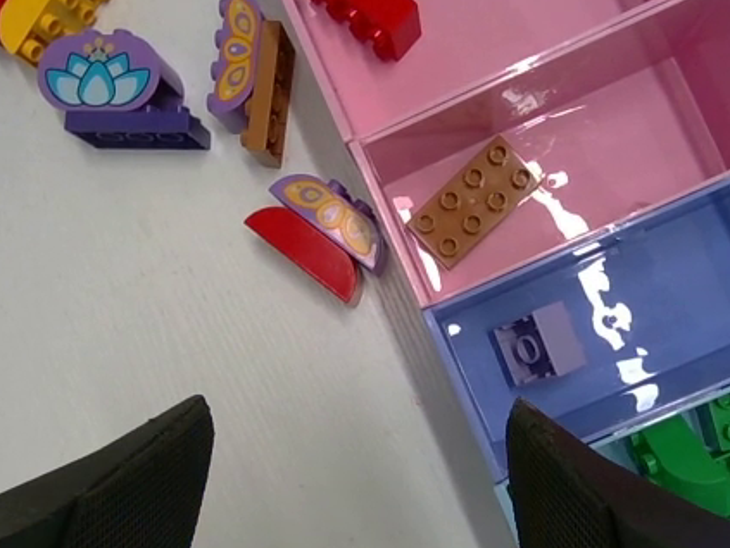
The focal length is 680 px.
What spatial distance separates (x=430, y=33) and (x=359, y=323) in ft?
0.500

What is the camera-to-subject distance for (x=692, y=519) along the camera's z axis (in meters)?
0.080

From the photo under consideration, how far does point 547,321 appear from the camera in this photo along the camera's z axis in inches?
11.83

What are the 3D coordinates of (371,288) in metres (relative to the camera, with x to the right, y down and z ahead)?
(0.004, 0.008, 0.348)

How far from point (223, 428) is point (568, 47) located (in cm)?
24.3

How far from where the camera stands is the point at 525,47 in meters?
0.350

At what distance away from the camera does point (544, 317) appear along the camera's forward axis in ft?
0.985

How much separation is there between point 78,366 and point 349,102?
20.0 centimetres

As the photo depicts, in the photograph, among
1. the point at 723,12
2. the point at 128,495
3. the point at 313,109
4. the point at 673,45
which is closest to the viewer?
the point at 128,495

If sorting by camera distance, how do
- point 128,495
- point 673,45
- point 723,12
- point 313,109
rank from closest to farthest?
point 128,495, point 723,12, point 673,45, point 313,109

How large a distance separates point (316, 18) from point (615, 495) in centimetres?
32.5

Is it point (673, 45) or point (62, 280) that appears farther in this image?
point (62, 280)

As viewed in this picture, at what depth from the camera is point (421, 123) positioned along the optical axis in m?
0.288

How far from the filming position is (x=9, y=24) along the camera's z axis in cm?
35.4

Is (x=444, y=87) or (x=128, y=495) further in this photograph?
(x=444, y=87)

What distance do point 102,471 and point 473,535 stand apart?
0.267 metres

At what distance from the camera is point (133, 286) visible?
364mm

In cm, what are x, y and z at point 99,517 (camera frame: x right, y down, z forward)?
(-3.6, 3.3, 9.0)

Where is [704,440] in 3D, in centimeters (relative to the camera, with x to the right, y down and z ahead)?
(16.4, 8.0, 31.4)

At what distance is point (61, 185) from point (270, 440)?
0.179m

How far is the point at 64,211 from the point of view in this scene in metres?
0.373

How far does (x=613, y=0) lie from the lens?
347 mm
